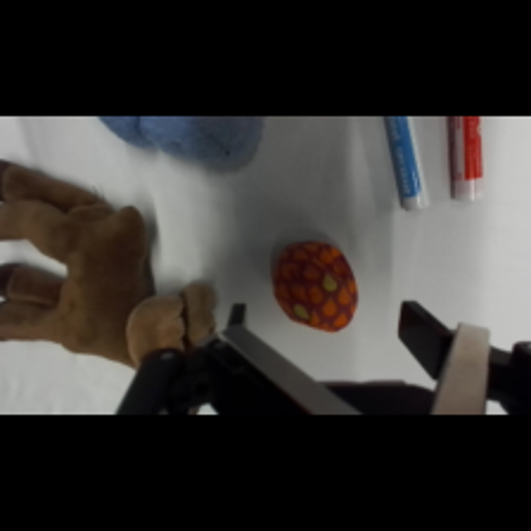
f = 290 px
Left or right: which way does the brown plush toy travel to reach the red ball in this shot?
right

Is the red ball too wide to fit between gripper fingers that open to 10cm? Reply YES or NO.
NO

